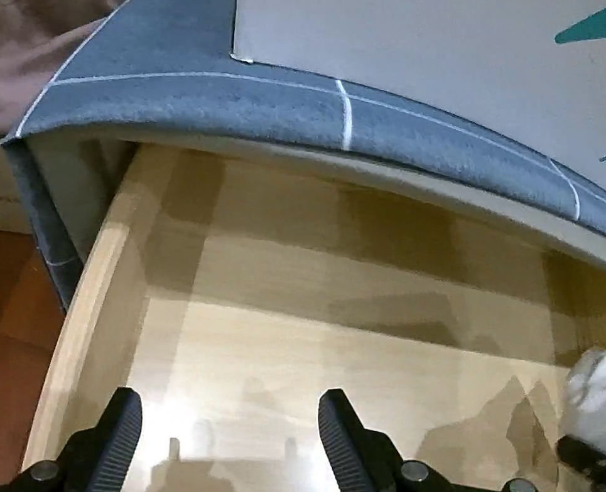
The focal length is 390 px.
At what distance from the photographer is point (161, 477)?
170 millimetres

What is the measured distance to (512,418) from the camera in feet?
0.786

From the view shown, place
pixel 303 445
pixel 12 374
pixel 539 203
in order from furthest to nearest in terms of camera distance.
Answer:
pixel 12 374 > pixel 303 445 > pixel 539 203

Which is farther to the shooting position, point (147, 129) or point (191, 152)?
point (191, 152)

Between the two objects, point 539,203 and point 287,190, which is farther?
point 287,190

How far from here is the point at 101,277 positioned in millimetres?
154

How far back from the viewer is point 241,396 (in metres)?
0.206

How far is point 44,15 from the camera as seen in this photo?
14.50 inches

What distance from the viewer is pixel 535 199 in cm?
14.9

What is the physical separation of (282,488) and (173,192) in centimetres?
19.9

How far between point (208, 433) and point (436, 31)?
0.741 feet

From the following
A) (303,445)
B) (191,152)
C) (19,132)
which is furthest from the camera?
(191,152)

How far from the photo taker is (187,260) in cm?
24.3

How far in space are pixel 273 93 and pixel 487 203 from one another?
9.3 cm

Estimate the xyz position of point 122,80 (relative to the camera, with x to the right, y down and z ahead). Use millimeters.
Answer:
(-67, -68, 130)

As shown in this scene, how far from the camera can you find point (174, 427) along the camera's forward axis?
187 mm

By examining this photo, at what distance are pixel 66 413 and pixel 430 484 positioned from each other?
0.436ft

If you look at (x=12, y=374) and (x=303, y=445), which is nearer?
(x=303, y=445)

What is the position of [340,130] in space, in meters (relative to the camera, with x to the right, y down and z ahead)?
(0.014, -0.040, 0.131)

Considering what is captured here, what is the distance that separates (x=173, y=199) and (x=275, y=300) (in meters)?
0.097

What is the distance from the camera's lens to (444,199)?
0.145m

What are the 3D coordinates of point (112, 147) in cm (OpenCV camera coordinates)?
(-9.8, -5.5, 18.2)

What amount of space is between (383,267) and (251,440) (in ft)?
0.499
